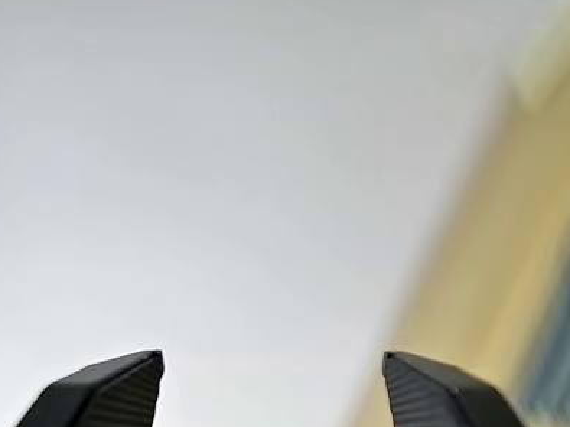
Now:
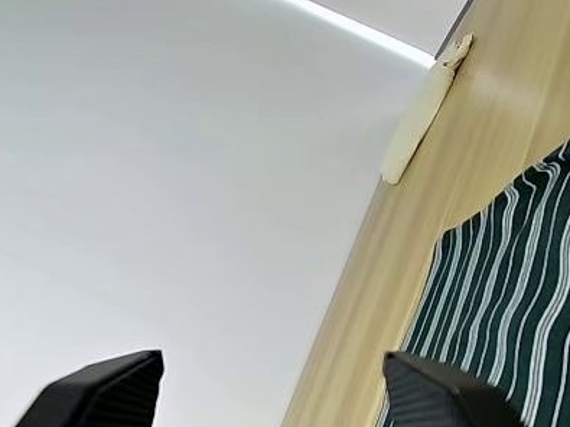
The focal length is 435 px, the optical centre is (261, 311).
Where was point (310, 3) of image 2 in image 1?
out of view
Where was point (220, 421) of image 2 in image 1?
[339, 349]
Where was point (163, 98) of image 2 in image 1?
[285, 29]
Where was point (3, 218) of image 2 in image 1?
[141, 156]
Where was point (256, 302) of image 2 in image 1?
[375, 236]
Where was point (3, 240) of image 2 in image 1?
[142, 176]
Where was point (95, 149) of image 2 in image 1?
[221, 85]
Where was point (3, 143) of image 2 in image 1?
[138, 83]
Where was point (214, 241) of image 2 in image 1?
[335, 175]
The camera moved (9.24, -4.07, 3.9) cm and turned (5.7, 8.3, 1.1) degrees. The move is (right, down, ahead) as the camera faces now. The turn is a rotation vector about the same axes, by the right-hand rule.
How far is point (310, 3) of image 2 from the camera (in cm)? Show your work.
Match in image 1: out of view, so can't triangulate
Depth by eye ≈ 88.3 cm
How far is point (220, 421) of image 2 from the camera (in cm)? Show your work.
Match in image 1: (339, 349)
Lens distortion: small
With the camera's turn undone = (339, 349) rotated by (-5.7, -8.3, -1.1) degrees = (277, 391)
Parallax in x = 277 - 220 = 57 px
Pixels from centre = 277 - 261 = 16 px
Depth = (focal length · move right - pixels from centre · move ahead) / parallax = (435 · 9.24 - 16 · 3.9) / 57 = (4019.4 - 62.4) / 57 = 3957 / 57 = 69.4 cm
